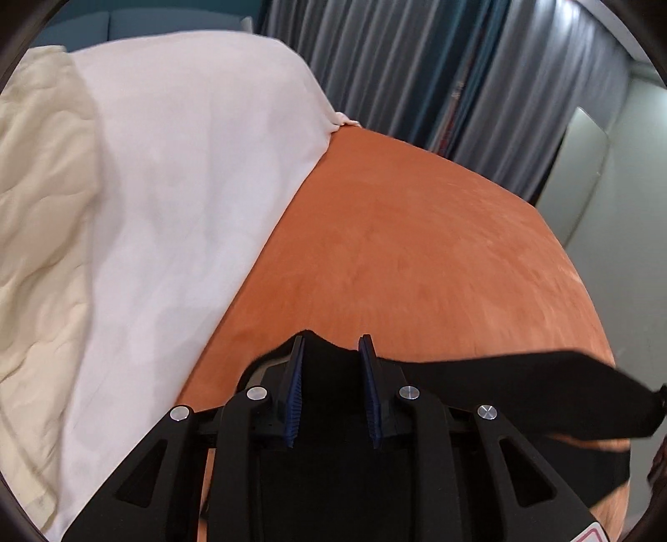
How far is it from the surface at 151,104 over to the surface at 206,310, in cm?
32.4
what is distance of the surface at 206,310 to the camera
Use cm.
30.5
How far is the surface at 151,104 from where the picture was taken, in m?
0.241
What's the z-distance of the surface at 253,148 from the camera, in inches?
16.2
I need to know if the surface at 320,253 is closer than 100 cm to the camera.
yes
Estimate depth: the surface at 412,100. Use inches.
56.8
